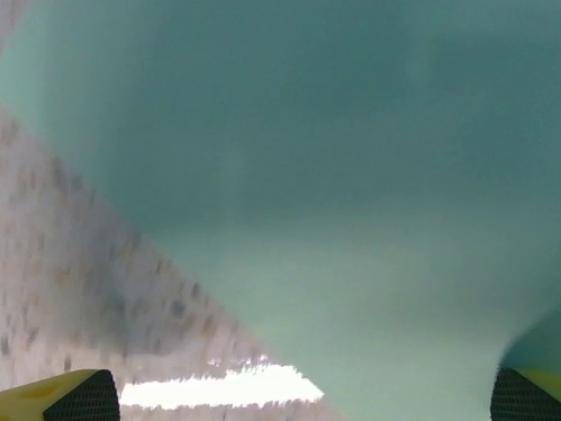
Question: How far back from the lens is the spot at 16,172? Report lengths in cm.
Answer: 9.4 centimeters.

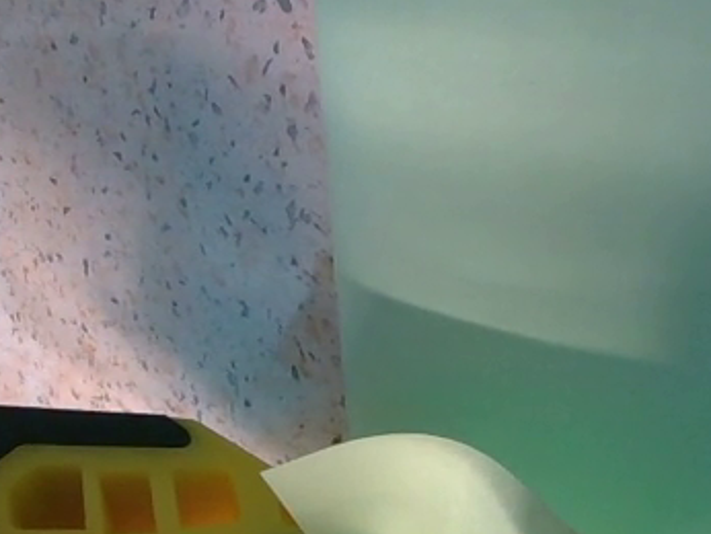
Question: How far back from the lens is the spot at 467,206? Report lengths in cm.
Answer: 12.2 centimeters.

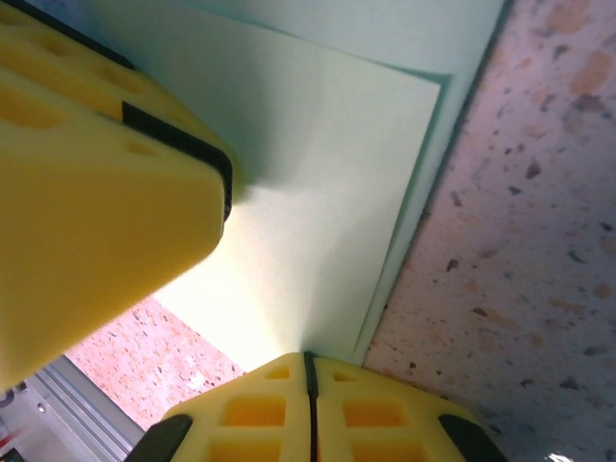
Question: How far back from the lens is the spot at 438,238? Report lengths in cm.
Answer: 6.1 centimeters.

